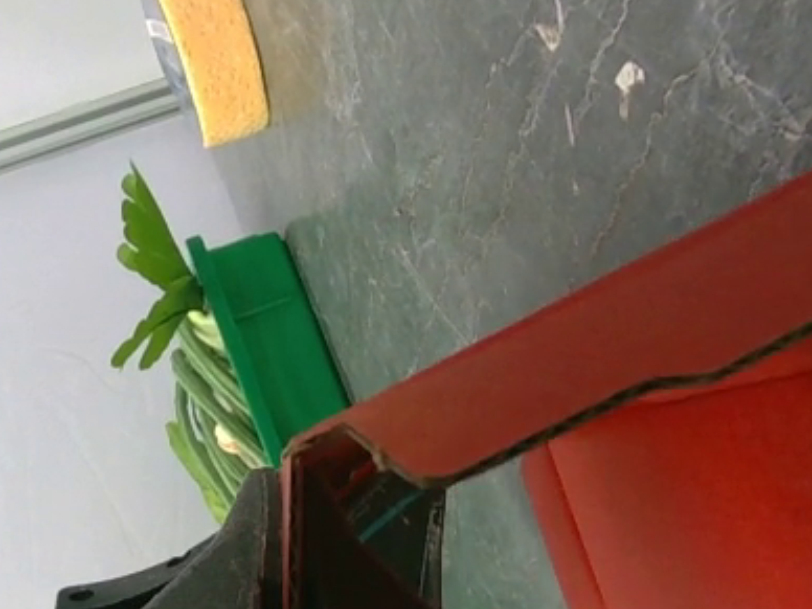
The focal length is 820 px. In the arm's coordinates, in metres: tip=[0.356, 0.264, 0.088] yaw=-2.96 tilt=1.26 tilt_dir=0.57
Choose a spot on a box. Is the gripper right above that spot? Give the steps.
Box: at (723, 515)
Going straight down, the gripper lands at: (665, 355)
Gap right in the image ≈ 0.031 m
Gap up in the image ≈ -0.007 m
Image right, in the arm's axes = (cos(yaw), sin(yaw)) = (cos(-2.96), sin(-2.96)) = (-0.984, -0.181)
Image up, in the arm's axes = (-sin(yaw), cos(yaw)) = (0.181, -0.984)
Move = gap right × image right + gap up × image up = 0.031 × (-0.984, -0.181) + (-0.007) × (0.181, -0.984) = (-0.032, 0.001) m
Target = tip + move = (0.356, 0.264) + (-0.032, 0.001) = (0.324, 0.265) m
Length of the move = √((-0.032)² + 0.001²) = 0.032 m
Lined up (within 0.02 m)? 0.032 ≥ 0.02, so no
